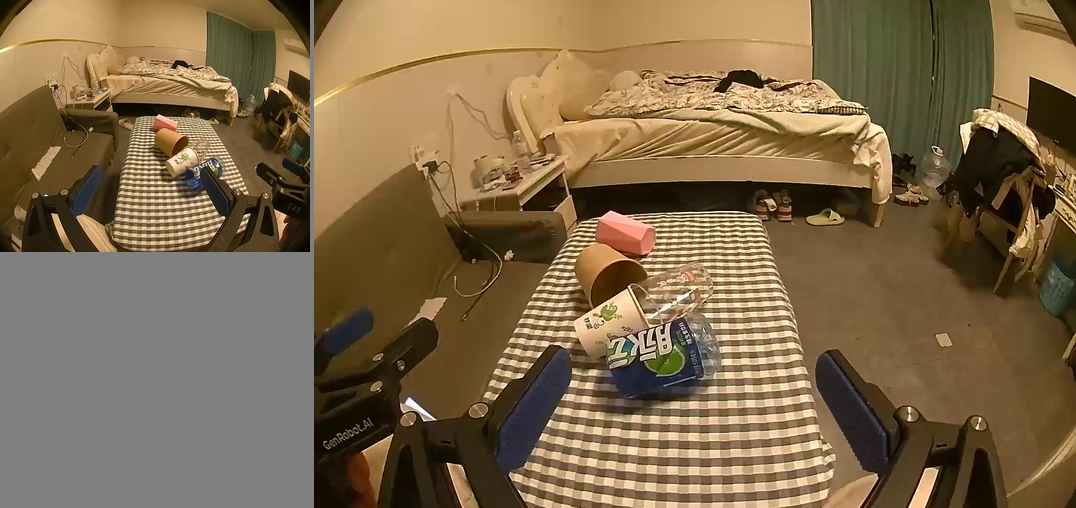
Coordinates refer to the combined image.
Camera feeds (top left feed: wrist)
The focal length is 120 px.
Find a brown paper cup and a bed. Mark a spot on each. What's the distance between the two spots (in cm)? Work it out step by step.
Brown paper cup: pixel (170, 141), depth ≈ 36.0 cm
Bed: pixel (170, 83), depth ≈ 137.0 cm
Offset across the image ≈ 66.1 cm
Depth offset = 137.0 − 36.0 = 101.0 cm
Total distance = √(offset across the image² + depth offset²) = √(66.1² + 101.0²) = 120.7 cm
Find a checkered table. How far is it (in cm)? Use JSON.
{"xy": [155, 209], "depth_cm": 24.7}
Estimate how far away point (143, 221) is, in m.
0.220
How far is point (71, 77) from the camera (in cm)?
101.5
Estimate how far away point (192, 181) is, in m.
0.274
